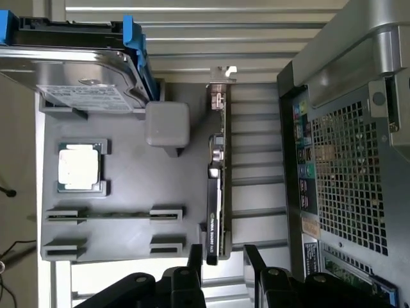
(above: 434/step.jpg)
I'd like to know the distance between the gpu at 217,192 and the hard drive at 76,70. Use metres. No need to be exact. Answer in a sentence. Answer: Going straight from the gpu at 217,192 to the hard drive at 76,70 covers 0.14 meters.
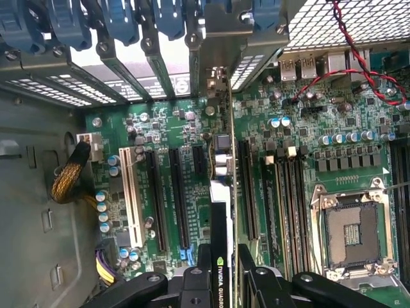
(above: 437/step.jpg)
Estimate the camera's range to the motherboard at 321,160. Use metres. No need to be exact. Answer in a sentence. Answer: The range from the camera to the motherboard at 321,160 is 0.23 meters.
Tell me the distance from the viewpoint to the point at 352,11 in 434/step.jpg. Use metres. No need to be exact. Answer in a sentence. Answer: Measured from the camera, the point at 352,11 in 434/step.jpg is 0.17 meters away.
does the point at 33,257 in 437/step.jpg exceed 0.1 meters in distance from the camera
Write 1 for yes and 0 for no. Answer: 1
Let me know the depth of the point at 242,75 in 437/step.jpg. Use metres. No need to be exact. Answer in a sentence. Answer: The point at 242,75 in 437/step.jpg sits 0.17 meters from the camera.
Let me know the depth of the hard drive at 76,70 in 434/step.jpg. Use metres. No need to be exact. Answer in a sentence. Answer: The camera's distance to the hard drive at 76,70 in 434/step.jpg comes out to 0.17 meters.
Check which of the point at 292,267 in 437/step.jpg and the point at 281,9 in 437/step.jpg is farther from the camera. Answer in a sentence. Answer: Between the point at 281,9 in 437/step.jpg and the point at 292,267 in 437/step.jpg, the one that lies farther from the camera is the point at 292,267 in 437/step.jpg.
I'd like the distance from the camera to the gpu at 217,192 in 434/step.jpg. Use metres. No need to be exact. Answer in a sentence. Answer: The camera is separated from the gpu at 217,192 in 434/step.jpg by 0.22 meters.
